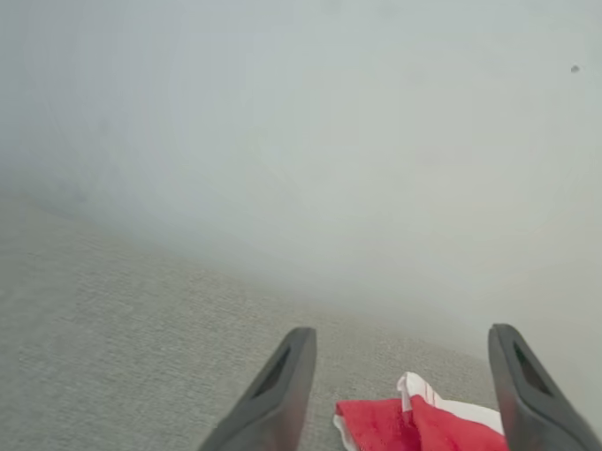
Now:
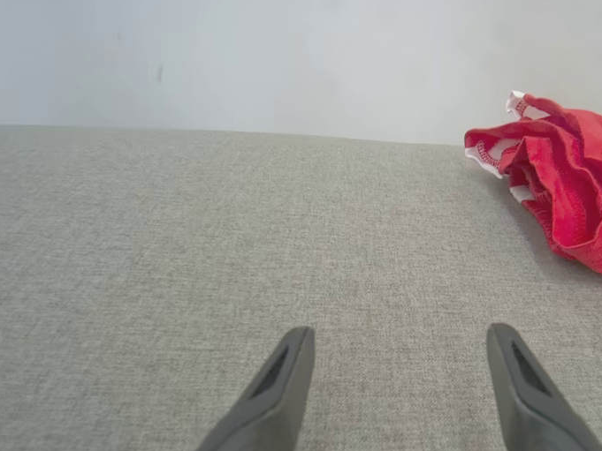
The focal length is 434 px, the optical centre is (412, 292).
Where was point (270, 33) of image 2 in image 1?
[207, 124]
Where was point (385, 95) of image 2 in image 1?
[325, 222]
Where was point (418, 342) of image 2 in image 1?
out of view
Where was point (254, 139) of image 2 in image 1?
[88, 286]
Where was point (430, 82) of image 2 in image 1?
[377, 224]
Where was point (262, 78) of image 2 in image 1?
[191, 164]
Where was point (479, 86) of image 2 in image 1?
[431, 243]
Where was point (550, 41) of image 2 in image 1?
[519, 225]
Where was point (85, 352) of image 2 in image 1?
out of view
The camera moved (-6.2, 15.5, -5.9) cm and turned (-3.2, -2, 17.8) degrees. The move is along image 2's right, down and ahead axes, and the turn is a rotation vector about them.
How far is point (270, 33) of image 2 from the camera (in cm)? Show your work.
Match in image 1: (207, 124)
Lens distortion: small
With the camera's turn undone = (207, 124) rotated by (3.2, 2, -17.8) degrees = (176, 168)
Disparity in y = 168 - 33 = 135 px
Pixels from centre = 168 - 292 = -124 px
Depth = (focal length × move down - pixels from centre × move ahead) / disparity = (434 × 15.5 - (-124) × (-5.9)) / 135 = (6727 - 731.6) / 135 = 5995.4 / 135 = 44.4 cm
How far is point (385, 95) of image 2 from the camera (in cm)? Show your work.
Match in image 1: (325, 222)
Lens distortion: small
With the camera's turn undone = (325, 222) rotated by (3.2, 2, -17.8) degrees = (319, 226)
Disparity in y = 226 - 95 = 131 px
Pixels from centre = 226 - 292 = -66 px
Depth = (focal length × move down - pixels from centre × move ahead) / disparity = (434 × 15.5 - (-66) × (-5.9)) / 131 = (6727 - 389.4) / 131 = 6337.6 / 131 = 48.4 cm
